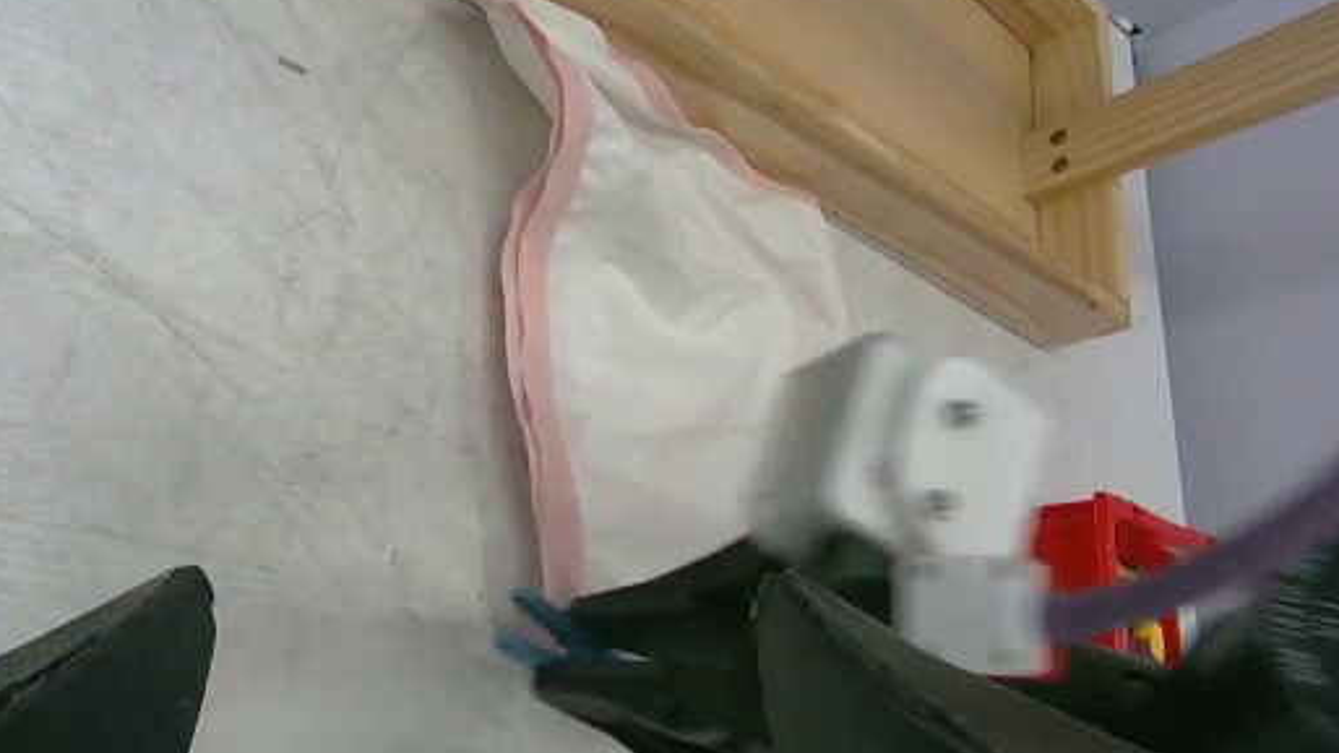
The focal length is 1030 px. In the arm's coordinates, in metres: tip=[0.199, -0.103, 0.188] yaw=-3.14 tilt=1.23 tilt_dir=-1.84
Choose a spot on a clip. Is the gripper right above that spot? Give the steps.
Clip: pixel (535, 631)
Going straight down, the gripper lands at: (127, 655)
Gap right in the picture: about 0.140 m
Gap up in the picture: about 0.016 m
Picture right, in the arm's axes = (cos(yaw), sin(yaw)) = (cos(-3.14), sin(-3.14)) = (-1.000, -0.002)
Picture up, in the arm's axes = (-sin(yaw), cos(yaw)) = (0.002, -1.000)
Move = gap right * picture right + gap up * picture up = 0.140 * (-1.000, -0.002) + 0.016 * (0.002, -1.000) = (-0.140, -0.016) m
Goal = tip + move = (0.199, -0.103) + (-0.140, -0.016) = (0.059, -0.119) m
Length of the move = sqrt((-0.140)^2 + (-0.016)^2) = 0.141 m
Lined up (within 0.02 m)? 0.141 >= 0.02, so no
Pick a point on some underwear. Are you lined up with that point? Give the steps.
Underwear: pixel (673, 332)
Going straight down, the gripper lands at: (127, 655)
Gap right in the picture: about 0.207 m
Gap up in the picture: about 0.146 m
Picture right, in the arm's axes = (cos(yaw), sin(yaw)) = (cos(-3.14), sin(-3.14)) = (-1.000, -0.002)
Picture up, in the arm's axes = (-sin(yaw), cos(yaw)) = (0.002, -1.000)
Move = gap right * picture right + gap up * picture up = 0.207 * (-1.000, -0.002) + 0.146 * (0.002, -1.000) = (-0.207, -0.146) m
Goal = tip + move = (0.199, -0.103) + (-0.207, -0.146) = (-0.008, -0.249) m
Length of the move = sqrt((-0.207)^2 + (-0.146)^2) = 0.253 m
Lined up (within 0.02 m)? 0.253 >= 0.02, so no
